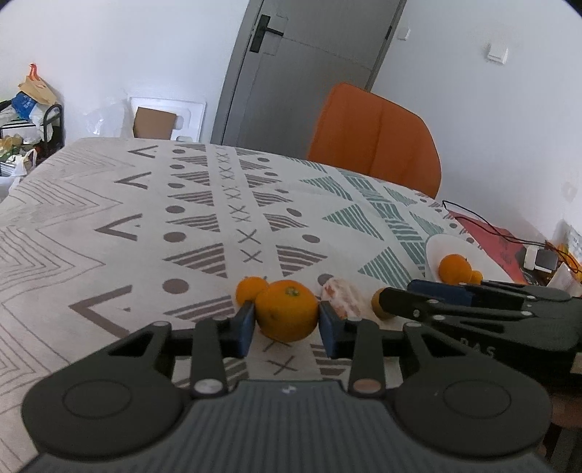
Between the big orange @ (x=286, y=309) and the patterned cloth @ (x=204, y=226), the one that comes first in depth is the big orange.
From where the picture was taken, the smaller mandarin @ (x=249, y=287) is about 18.1 cm away.
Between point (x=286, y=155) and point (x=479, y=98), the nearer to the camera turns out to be point (x=479, y=98).
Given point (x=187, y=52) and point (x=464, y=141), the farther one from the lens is point (x=187, y=52).
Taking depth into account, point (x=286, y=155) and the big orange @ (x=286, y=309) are 166.2 cm apart.
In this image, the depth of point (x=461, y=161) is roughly 93.8 cm.
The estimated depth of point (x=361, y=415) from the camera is 4.9 cm.
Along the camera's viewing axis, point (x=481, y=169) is 84.3 cm out.
